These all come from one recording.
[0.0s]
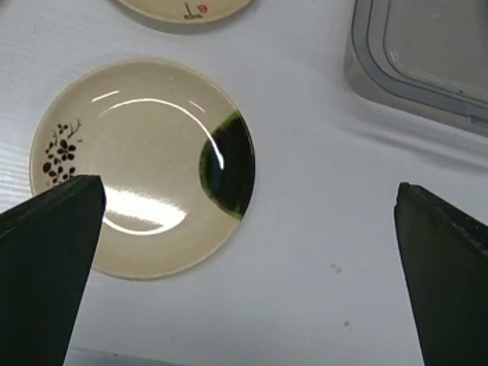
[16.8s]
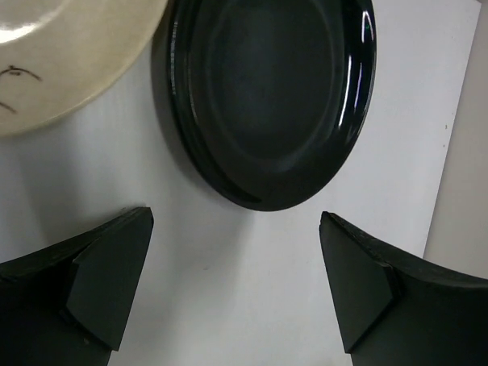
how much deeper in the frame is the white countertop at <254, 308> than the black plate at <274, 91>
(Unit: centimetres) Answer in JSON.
{"result_cm": 4.7}

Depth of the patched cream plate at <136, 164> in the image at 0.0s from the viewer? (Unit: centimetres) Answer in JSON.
{"result_cm": 39.1}

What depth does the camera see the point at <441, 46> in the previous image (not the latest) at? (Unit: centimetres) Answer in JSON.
{"result_cm": 45.5}

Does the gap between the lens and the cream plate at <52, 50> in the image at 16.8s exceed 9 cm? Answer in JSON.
{"result": true}

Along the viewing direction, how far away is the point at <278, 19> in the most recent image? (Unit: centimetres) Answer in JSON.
{"result_cm": 16.9}

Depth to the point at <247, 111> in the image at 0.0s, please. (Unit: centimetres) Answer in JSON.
{"result_cm": 41.2}

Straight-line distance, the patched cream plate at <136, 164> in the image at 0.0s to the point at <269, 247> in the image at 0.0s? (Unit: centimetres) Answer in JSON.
{"result_cm": 11.3}

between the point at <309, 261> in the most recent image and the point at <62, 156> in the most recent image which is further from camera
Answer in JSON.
{"result": "point at <309, 261> in the most recent image"}

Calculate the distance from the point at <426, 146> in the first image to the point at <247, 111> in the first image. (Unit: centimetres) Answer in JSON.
{"result_cm": 15.1}

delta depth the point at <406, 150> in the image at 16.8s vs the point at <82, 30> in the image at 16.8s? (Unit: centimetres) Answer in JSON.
{"result_cm": 21.2}

